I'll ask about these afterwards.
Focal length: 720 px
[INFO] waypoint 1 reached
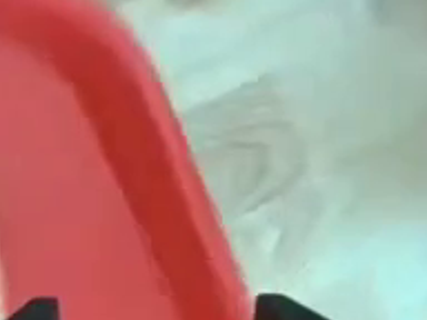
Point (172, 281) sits 10.4 in from the camera.
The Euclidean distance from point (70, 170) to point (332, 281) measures 4.9 in.
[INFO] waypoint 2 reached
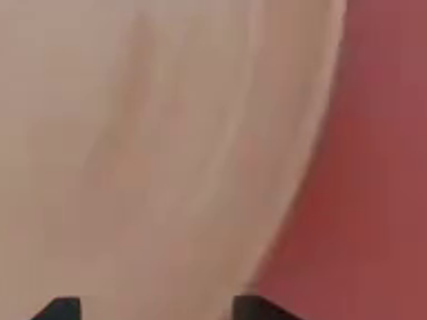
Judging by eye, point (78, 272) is 6.1 in from the camera.
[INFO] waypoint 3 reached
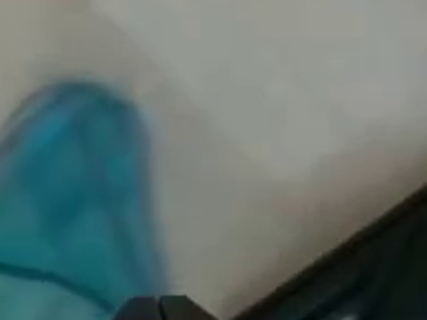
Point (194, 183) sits 12.2 in from the camera.
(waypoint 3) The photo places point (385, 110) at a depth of 11.8 in.
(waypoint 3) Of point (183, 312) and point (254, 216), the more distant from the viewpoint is point (254, 216).
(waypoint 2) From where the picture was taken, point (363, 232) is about 6.7 in away.
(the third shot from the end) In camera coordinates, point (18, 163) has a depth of 9.3 in.
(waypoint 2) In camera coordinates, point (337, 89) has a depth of 6.5 in.
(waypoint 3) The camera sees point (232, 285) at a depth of 13.1 in.
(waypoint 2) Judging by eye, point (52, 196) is 6.1 in from the camera.
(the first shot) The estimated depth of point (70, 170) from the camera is 9.7 in.
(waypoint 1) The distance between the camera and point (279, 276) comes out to 11.5 in.
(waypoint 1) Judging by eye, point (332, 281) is 12.1 in from the camera.
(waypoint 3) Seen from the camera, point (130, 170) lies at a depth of 11.4 in.
